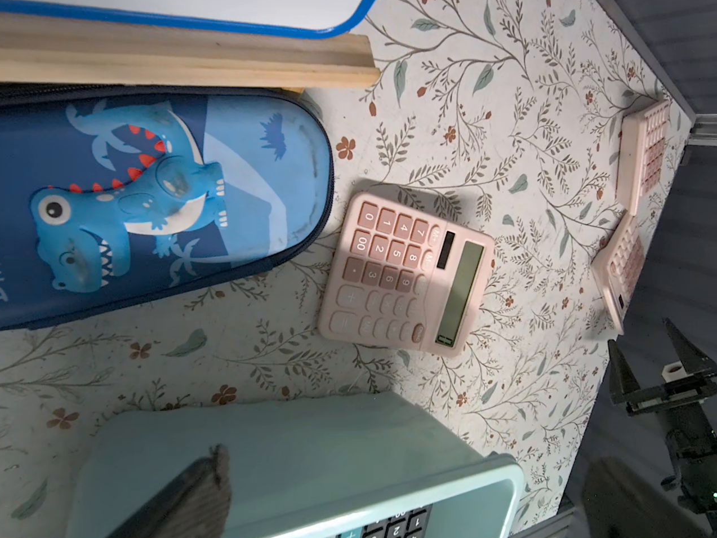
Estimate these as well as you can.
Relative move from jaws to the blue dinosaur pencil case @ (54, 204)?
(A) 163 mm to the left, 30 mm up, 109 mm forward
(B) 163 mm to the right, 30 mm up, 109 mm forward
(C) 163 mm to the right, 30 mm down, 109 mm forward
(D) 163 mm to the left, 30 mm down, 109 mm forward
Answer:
A
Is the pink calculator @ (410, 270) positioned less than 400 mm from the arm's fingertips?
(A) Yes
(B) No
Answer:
A
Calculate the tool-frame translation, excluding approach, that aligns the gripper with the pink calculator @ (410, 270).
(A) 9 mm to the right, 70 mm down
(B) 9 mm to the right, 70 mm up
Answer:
A
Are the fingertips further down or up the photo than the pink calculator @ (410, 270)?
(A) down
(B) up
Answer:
A
